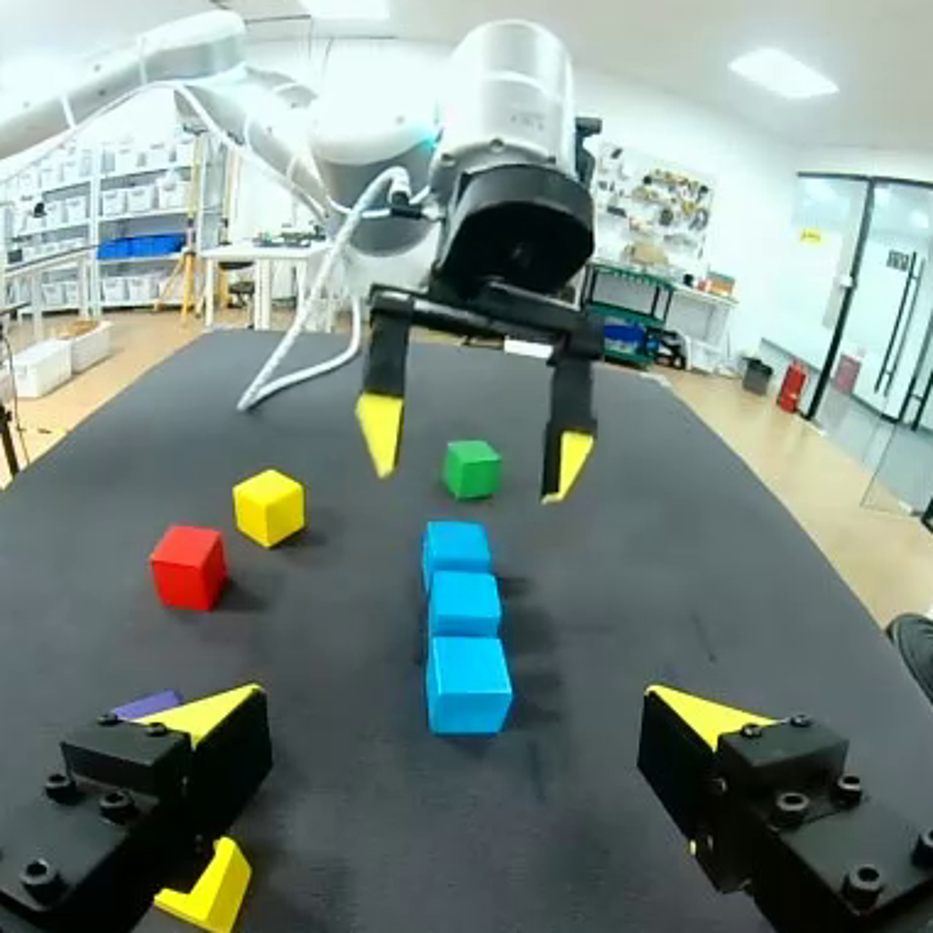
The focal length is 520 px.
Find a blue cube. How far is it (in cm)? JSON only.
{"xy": [466, 672], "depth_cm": 19.7}
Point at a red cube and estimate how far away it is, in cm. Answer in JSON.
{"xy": [189, 557], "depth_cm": 22.2}
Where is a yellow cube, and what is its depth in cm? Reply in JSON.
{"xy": [270, 500], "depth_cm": 27.3}
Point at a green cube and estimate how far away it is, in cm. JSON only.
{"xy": [471, 468], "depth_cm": 35.3}
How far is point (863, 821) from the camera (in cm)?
4.7
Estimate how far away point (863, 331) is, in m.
3.135
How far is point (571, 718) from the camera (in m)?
0.219
